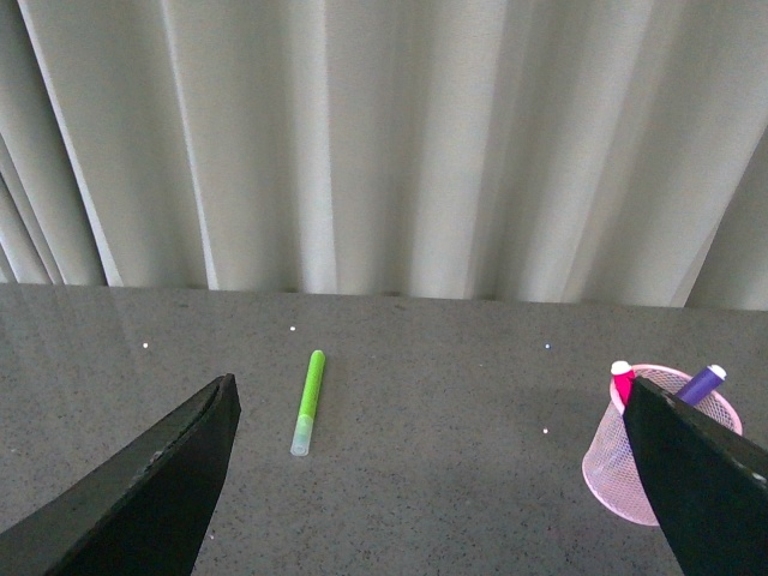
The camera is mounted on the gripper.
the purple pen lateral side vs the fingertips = right
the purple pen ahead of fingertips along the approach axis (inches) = 8.3
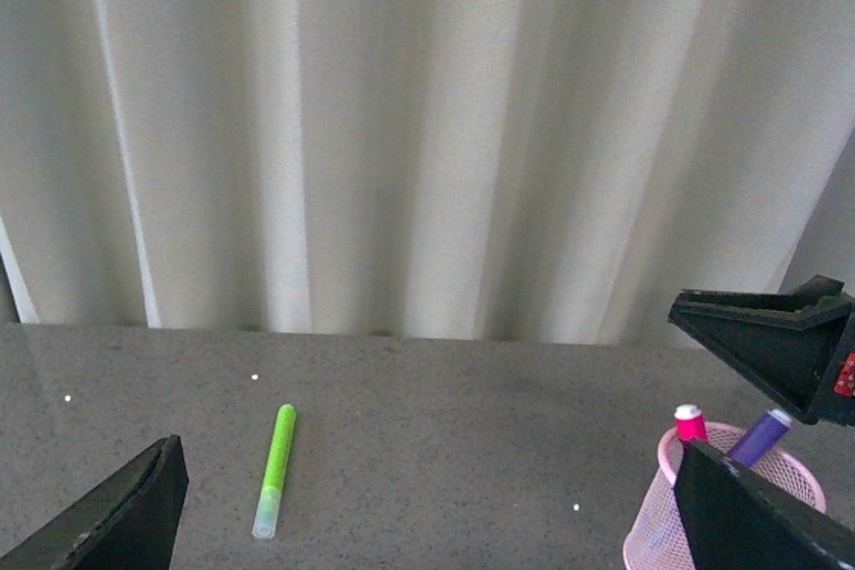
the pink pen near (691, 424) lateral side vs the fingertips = right
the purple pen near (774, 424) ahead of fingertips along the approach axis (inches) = 8.4
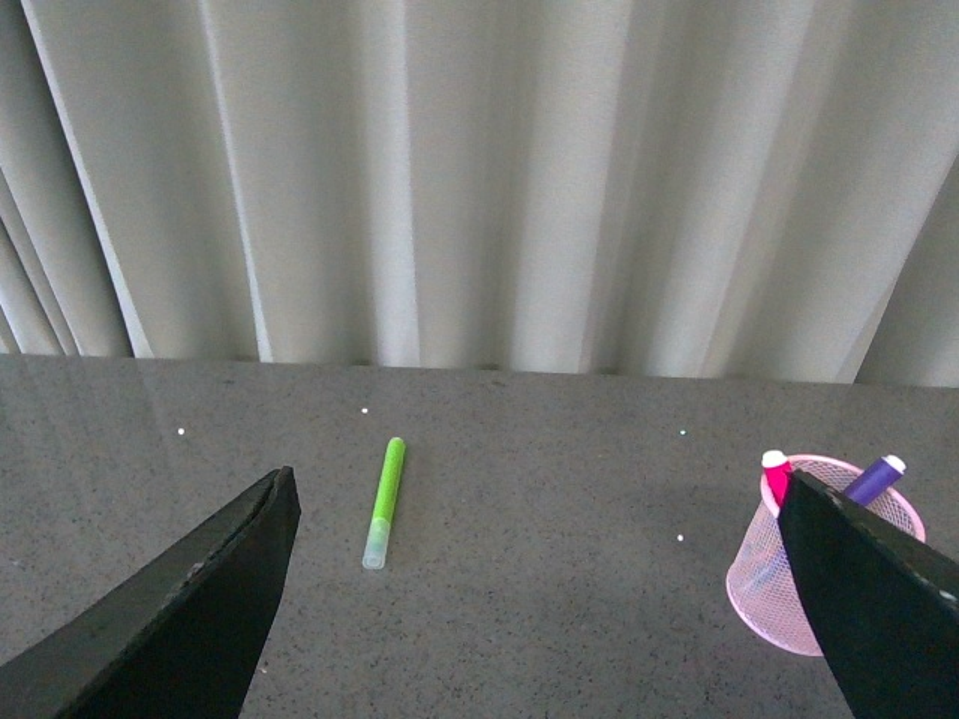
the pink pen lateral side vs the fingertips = right
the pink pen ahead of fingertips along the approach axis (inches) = 8.7
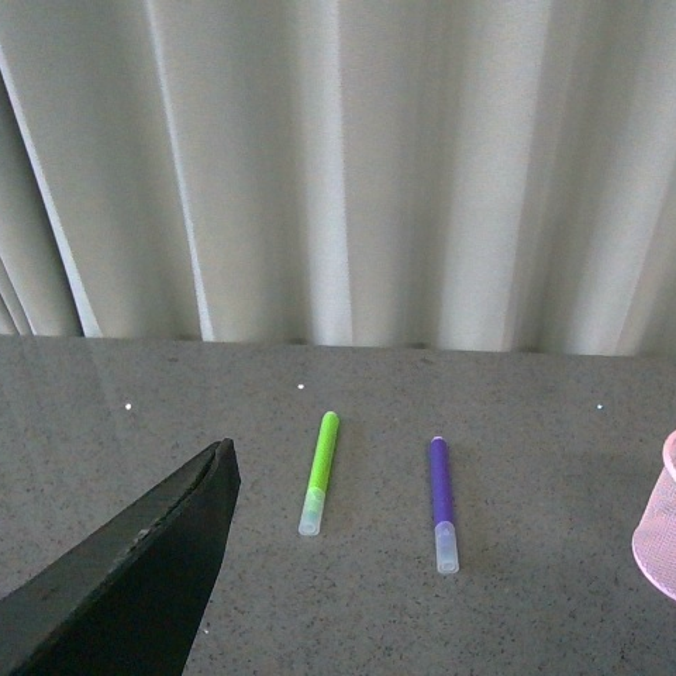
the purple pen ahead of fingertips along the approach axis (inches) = 8.7
